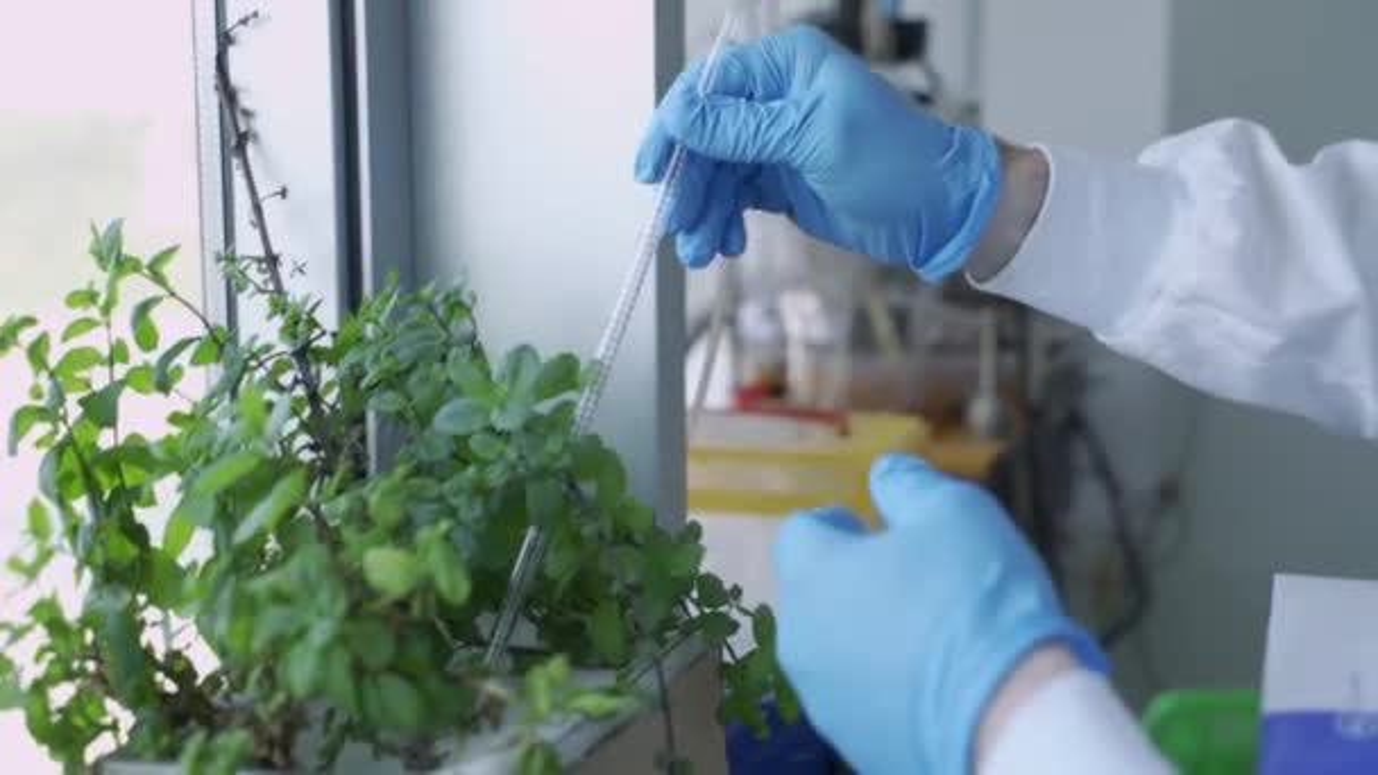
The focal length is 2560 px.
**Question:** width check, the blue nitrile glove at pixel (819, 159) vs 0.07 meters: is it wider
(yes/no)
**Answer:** yes

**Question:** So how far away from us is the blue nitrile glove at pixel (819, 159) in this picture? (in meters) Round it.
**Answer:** about 1.2 meters

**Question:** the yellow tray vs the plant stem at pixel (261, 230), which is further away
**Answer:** the yellow tray

